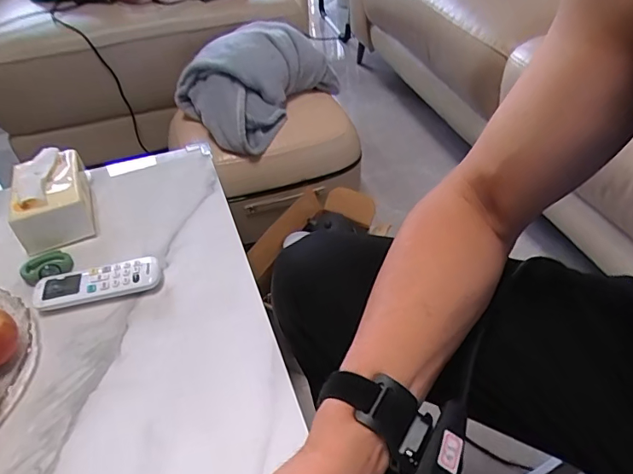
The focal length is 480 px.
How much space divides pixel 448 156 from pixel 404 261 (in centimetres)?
127.6

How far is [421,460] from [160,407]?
272 mm

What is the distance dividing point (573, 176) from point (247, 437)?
0.356 m

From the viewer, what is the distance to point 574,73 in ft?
0.969

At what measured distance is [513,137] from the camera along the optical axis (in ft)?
1.096

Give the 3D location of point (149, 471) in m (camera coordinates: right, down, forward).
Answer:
(-0.148, 0.208, 0.425)

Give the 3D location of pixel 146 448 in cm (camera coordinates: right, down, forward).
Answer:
(-15.6, 19.4, 43.8)

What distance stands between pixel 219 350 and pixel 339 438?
252mm

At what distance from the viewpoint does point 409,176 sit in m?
1.481

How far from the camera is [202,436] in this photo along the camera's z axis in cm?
44.8

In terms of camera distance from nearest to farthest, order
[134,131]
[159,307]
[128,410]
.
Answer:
[128,410], [159,307], [134,131]

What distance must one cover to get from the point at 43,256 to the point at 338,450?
0.490 meters

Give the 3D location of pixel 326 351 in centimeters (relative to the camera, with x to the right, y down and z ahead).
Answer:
(1.0, 11.2, 46.8)

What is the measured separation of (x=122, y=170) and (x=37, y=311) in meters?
0.271

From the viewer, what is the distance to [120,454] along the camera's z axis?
0.432 meters

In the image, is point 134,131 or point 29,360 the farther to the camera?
point 134,131

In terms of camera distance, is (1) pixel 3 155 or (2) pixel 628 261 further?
(1) pixel 3 155

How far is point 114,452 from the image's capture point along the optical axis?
0.433 m

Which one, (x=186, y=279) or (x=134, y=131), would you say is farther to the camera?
(x=134, y=131)

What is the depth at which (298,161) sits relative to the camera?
103.2 centimetres

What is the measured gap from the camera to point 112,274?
0.566m

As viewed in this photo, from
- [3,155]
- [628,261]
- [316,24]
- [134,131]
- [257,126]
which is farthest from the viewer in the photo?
[316,24]

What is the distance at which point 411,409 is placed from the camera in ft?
1.052
